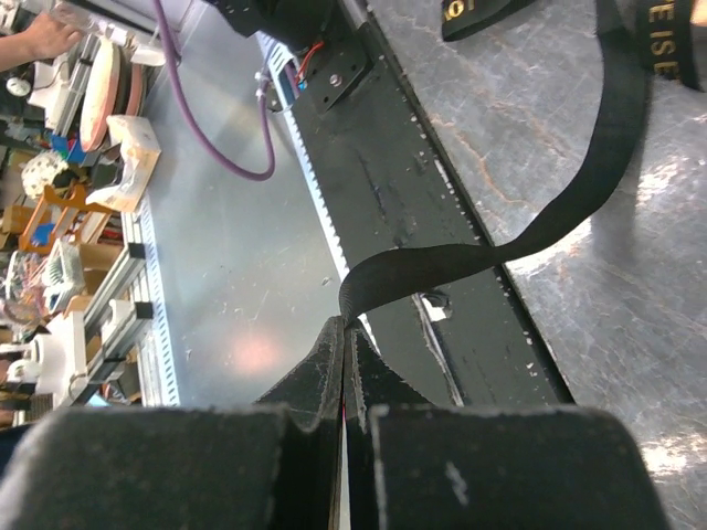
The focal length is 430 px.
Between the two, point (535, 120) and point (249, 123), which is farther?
point (249, 123)

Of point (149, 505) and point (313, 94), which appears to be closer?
point (149, 505)

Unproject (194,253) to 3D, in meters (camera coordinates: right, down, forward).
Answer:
(-0.213, -0.017, 0.587)

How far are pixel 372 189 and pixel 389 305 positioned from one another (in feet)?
0.327

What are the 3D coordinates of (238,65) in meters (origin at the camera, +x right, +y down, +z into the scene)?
(-0.146, -0.259, 0.553)

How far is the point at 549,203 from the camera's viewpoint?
10.44 inches

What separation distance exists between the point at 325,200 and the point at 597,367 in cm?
26.1

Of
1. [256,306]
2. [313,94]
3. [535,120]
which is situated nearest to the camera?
[535,120]

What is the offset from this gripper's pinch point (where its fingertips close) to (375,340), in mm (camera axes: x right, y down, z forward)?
(21, 39, 199)

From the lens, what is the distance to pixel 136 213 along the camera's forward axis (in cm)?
74.7

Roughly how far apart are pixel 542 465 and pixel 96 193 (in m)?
0.810

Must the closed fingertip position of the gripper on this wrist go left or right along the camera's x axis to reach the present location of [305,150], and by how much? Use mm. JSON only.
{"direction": "left", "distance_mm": 44}

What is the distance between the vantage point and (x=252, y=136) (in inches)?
20.12

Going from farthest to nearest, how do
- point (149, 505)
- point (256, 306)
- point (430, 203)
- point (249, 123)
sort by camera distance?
point (249, 123) → point (256, 306) → point (430, 203) → point (149, 505)

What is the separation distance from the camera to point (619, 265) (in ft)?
0.775

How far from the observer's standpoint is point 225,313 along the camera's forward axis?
516 mm

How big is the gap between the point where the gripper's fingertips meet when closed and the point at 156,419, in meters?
0.116

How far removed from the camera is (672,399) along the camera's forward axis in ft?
0.703

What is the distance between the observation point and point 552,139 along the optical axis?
0.267 metres

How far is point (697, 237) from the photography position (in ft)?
0.698

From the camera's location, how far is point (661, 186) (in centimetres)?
22.5

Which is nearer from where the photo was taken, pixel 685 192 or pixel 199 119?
pixel 685 192

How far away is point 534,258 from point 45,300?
9.285ft

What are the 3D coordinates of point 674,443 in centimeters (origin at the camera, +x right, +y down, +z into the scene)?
(16.1, 8.8, 21.3)

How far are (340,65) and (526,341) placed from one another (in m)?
0.291

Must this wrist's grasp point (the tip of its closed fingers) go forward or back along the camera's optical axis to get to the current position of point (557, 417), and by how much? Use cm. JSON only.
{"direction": "back", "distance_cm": 11.5}

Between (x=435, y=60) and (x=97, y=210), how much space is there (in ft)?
8.106
